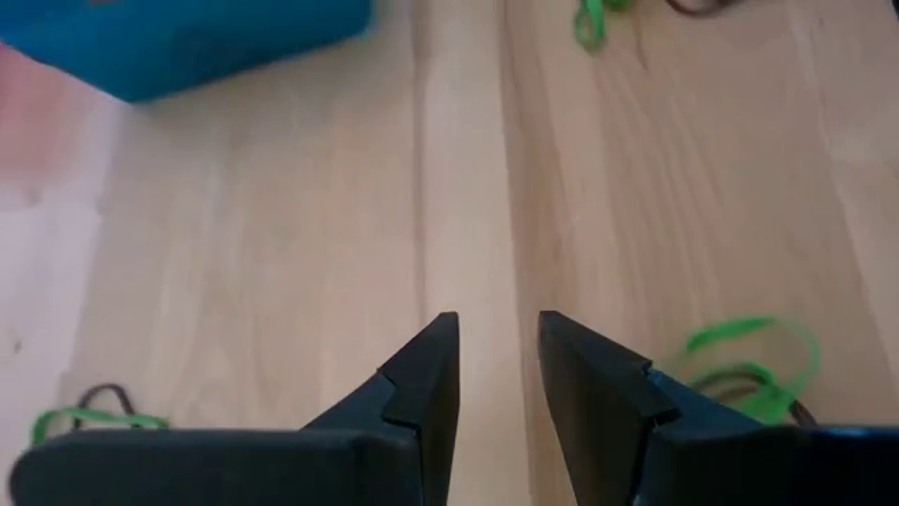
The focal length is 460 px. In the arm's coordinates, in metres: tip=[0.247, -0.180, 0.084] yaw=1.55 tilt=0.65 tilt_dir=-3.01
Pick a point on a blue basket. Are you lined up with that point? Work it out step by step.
Blue basket: pixel (145, 48)
Spot straight below the gripper: (502, 363)
Offset right in the picture ≈ -0.177 m
Offset up in the picture ≈ 0.160 m
Picture right, in the arm's axes = (cos(yaw), sin(yaw)) = (cos(1.55), sin(1.55)) = (0.021, 1.000)
Picture up, in the arm's axes = (-sin(yaw), cos(yaw)) = (-1.000, 0.021)
Move = offset right × picture right + offset up × picture up = -0.177 × (0.021, 1.000) + 0.160 × (-1.000, 0.021) = (-0.164, -0.174) m
New position = tip + move = (0.247, -0.180) + (-0.164, -0.174) = (0.083, -0.354) m
Length of the move = √((-0.164)² + (-0.174)²) = 0.239 m
Lined up (within 0.02 m)? 0.239 ≥ 0.02, so no
